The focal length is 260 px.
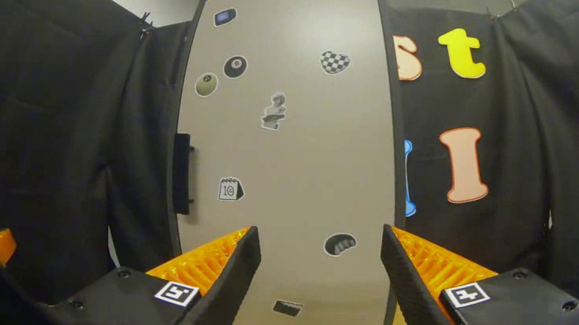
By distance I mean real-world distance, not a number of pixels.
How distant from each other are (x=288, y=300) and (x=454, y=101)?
0.933 metres

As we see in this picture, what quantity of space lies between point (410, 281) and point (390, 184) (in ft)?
0.826

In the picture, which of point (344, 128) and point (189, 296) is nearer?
point (189, 296)

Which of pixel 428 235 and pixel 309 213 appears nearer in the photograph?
pixel 309 213

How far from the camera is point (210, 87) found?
409 millimetres

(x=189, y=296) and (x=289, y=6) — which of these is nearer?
(x=189, y=296)

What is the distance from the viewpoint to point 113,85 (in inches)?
47.11

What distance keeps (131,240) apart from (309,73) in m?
1.338

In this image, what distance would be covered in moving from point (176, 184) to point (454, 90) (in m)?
0.983

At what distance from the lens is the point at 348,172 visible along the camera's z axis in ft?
1.133

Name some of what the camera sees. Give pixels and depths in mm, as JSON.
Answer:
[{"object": "cabinet door", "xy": [289, 166], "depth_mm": 369}]

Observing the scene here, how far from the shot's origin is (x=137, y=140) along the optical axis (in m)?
1.134

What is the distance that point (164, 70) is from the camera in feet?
3.765

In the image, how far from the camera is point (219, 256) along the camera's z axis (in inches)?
4.85

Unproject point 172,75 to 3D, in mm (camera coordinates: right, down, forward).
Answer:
(-628, -485, 1136)

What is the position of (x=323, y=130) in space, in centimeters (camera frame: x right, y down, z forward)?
(4.9, -5.3, 35.6)

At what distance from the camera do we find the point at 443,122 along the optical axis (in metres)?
0.817

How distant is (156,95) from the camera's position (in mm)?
1141
